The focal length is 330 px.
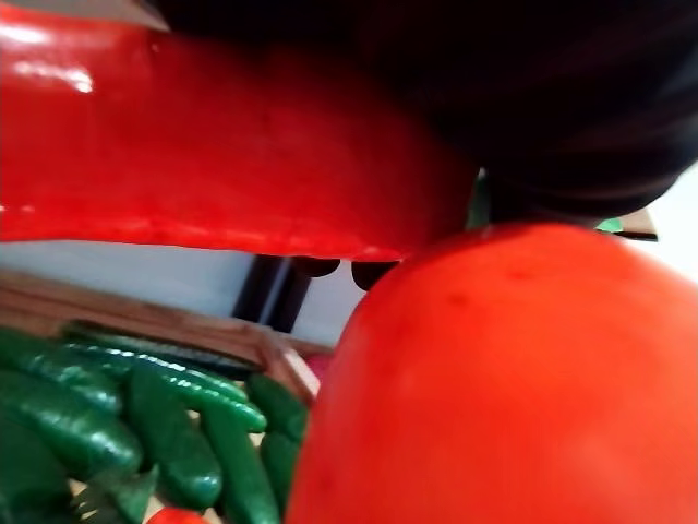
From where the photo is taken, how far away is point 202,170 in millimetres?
71

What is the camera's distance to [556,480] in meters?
0.051

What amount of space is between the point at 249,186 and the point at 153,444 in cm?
31.2

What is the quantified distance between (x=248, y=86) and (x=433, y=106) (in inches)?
1.50

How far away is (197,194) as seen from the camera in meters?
0.072

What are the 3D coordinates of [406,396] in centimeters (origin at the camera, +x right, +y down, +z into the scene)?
(1.0, 2.6, 6.9)

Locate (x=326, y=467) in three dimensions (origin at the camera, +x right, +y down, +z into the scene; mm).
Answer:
(-7, 44, 74)

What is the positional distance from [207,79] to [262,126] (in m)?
0.013

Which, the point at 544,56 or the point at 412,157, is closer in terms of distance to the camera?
the point at 544,56

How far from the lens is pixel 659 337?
6.3 centimetres

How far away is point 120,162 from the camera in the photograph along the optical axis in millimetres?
67

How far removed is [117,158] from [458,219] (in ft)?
0.256

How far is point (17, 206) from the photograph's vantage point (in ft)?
0.220

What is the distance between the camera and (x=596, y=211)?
0.266 feet

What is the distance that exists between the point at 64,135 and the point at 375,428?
8.4 cm

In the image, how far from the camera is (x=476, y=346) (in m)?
0.068

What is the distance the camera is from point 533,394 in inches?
2.32

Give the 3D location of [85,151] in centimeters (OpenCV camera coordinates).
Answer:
(-5.4, -2.4, 6.5)
